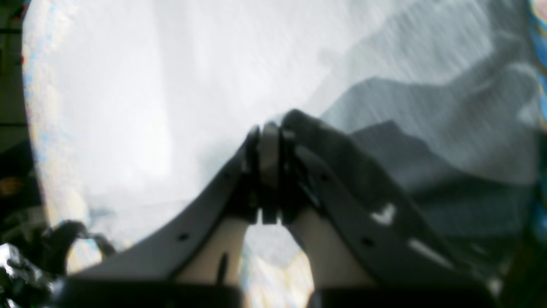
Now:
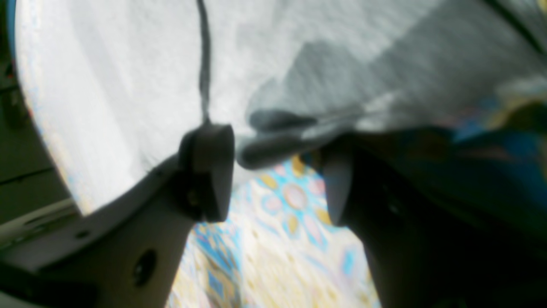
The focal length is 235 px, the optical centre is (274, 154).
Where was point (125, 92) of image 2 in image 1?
[196, 72]
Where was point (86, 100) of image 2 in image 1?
[136, 67]
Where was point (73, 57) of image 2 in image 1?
[141, 29]
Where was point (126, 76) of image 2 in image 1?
[205, 61]
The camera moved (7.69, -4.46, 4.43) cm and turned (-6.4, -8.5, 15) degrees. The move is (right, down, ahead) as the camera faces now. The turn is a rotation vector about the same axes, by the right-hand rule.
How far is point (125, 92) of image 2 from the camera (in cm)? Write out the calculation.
In image 1: (196, 72)
Lens distortion: small
Corrected for the turn = (196, 72) rotated by (6.4, 8.5, -15) degrees = (209, 65)
Shift in x = 209 - 125 = 84 px
Pixels from centre = 209 - 274 = -65 px
Depth = (focal length * move right - pixels from centre * move ahead) / shift = (235 * 7.69 - (-65) * 4.43) / 84 = (1807.15 - (-287.95)) / 84 = 2095.1 / 84 = 24.9 cm
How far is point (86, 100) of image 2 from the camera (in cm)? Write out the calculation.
In image 1: (136, 67)
Lens distortion: small
Corrected for the turn = (136, 67) rotated by (6.4, 8.5, -15) degrees = (155, 78)
Shift in x = 155 - 86 = 69 px
Pixels from centre = 155 - 274 = -119 px
Depth = (focal length * move right - pixels from centre * move ahead) / shift = (235 * 7.69 - (-119) * 4.43) / 69 = (1807.15 - (-527.17)) / 69 = 2334.32 / 69 = 33.8 cm
